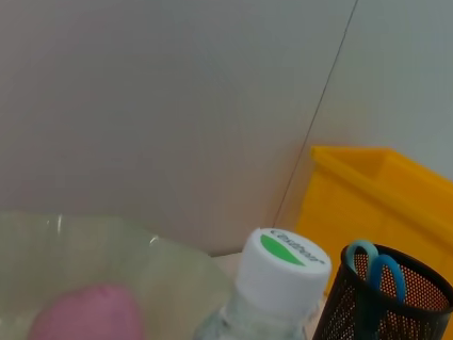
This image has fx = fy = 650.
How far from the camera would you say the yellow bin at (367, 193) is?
57.0 cm
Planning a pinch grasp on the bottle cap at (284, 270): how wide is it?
3.0 cm
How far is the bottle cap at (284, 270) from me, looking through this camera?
21.7 cm
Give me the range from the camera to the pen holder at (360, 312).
40.5 cm
